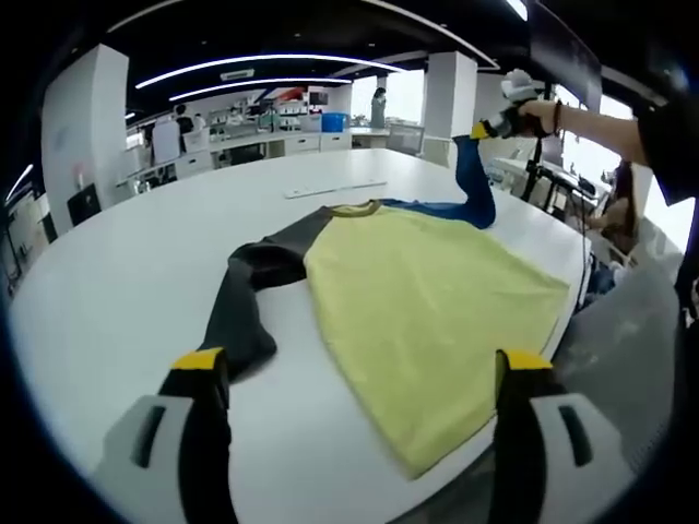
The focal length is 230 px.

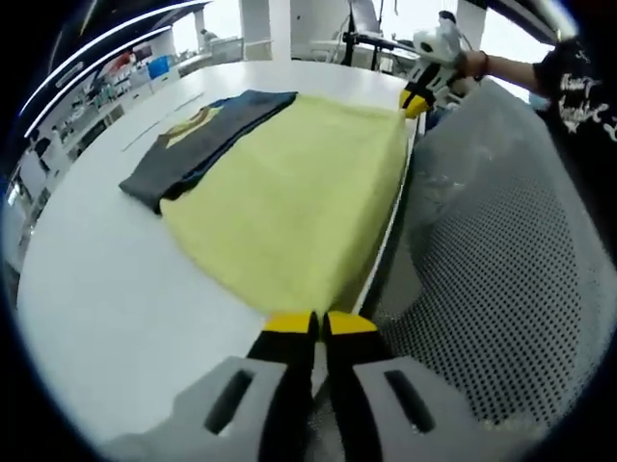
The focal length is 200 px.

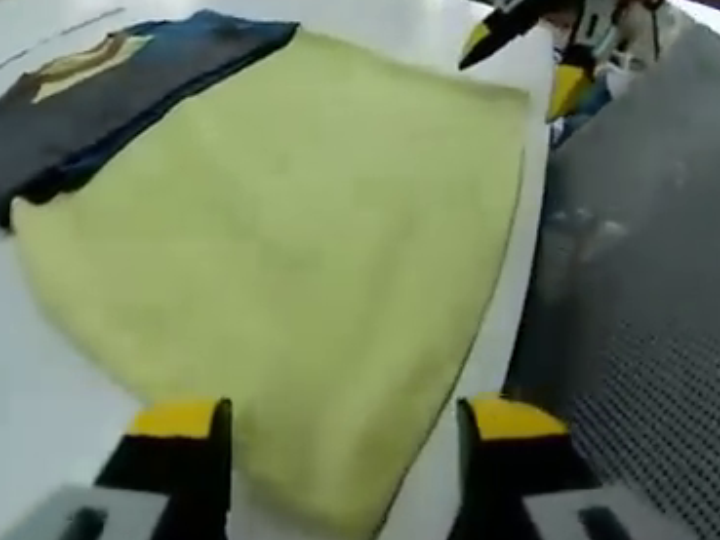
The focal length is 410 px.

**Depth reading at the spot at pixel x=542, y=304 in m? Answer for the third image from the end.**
Roughly 0.252 metres.

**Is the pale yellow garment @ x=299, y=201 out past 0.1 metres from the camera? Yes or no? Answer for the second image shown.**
yes

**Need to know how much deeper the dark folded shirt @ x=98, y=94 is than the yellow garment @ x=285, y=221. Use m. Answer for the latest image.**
About 0.050 metres.

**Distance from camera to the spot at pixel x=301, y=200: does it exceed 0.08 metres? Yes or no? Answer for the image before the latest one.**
yes

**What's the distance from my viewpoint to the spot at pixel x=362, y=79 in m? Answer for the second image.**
About 0.482 metres from the camera.

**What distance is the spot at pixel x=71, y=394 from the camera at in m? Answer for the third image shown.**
0.130 metres from the camera.

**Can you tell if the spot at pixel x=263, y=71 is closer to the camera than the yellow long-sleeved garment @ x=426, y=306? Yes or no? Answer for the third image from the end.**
no

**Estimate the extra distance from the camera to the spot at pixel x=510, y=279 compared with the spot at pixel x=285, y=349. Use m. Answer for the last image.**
It's 0.043 metres deeper.

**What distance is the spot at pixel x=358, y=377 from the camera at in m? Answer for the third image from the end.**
The spot at pixel x=358, y=377 sits about 0.184 metres away.

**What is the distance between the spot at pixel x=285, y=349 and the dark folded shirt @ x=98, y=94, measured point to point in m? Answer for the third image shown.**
About 0.262 metres apart.

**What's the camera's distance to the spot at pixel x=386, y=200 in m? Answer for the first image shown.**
About 0.521 metres.

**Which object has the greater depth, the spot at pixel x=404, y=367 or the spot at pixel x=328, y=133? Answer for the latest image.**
The spot at pixel x=328, y=133 is further away.

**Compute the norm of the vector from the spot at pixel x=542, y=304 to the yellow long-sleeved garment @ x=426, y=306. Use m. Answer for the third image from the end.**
Approximately 0.188 metres.

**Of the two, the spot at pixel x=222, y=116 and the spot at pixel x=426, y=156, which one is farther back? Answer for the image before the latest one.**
I think the spot at pixel x=222, y=116.

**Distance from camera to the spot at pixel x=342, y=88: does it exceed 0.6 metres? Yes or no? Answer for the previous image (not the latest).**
no

